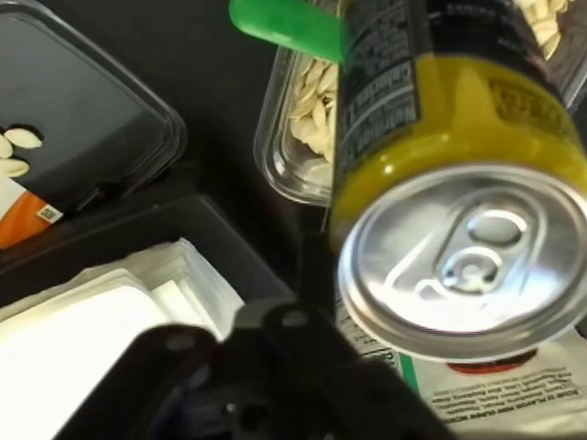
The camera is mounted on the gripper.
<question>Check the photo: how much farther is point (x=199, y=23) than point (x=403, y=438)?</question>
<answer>28.6 cm</answer>
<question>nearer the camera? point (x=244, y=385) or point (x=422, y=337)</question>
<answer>Point (x=244, y=385)</answer>
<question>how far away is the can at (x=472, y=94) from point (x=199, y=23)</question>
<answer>26.2 cm</answer>
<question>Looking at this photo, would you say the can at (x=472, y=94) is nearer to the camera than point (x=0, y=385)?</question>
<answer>Yes</answer>
